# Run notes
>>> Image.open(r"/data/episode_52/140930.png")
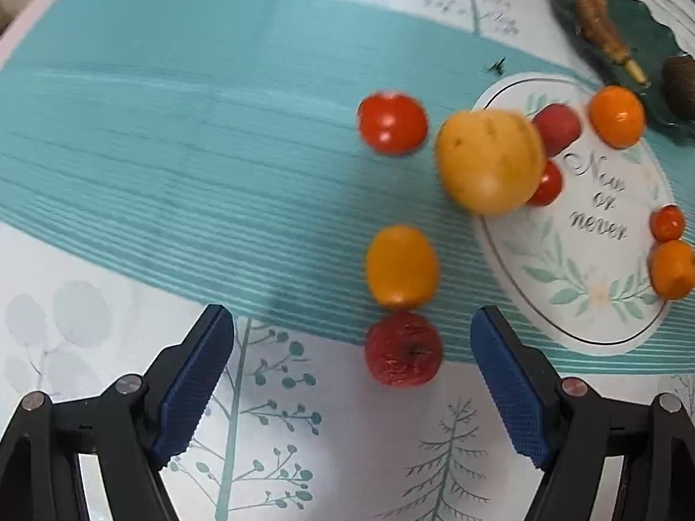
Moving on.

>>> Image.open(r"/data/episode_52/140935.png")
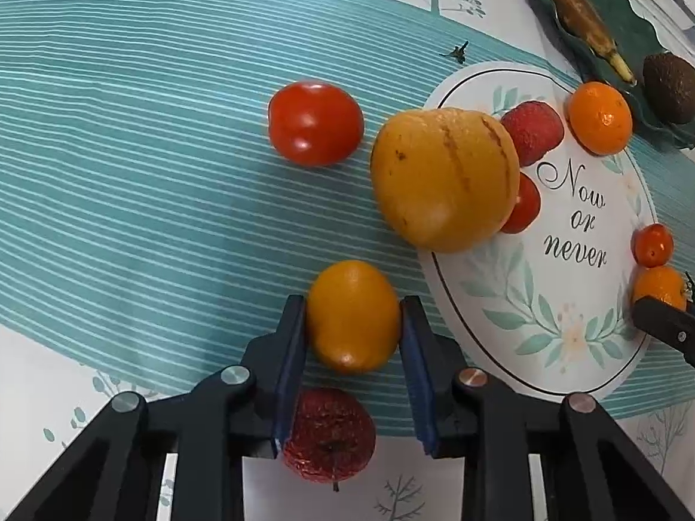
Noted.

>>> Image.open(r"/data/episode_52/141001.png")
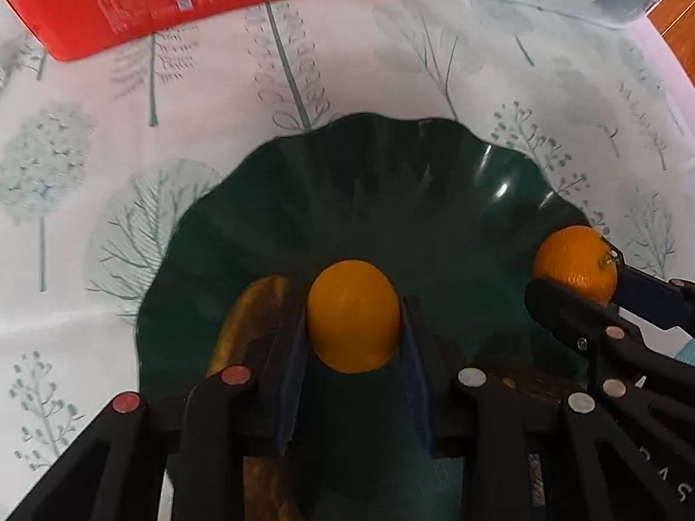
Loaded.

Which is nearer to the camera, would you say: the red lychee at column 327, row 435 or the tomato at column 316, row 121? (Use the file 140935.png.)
That would be the red lychee.

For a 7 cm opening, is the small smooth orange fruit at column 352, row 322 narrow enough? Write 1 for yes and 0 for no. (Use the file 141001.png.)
1

